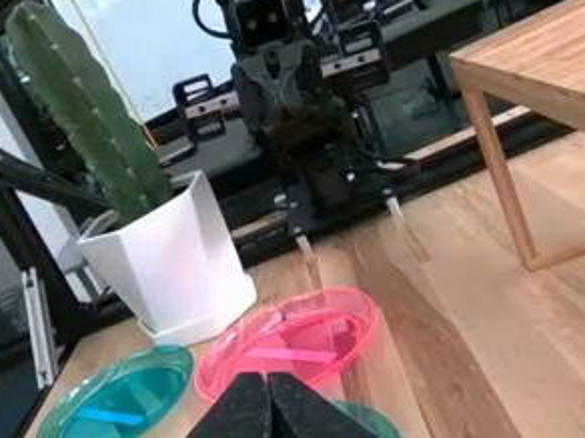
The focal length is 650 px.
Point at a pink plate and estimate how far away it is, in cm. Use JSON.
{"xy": [299, 337], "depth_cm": 56.3}
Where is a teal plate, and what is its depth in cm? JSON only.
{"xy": [117, 405], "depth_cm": 59.9}
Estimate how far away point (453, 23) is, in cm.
98.9
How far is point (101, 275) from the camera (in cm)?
65.8
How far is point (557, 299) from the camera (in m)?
0.435
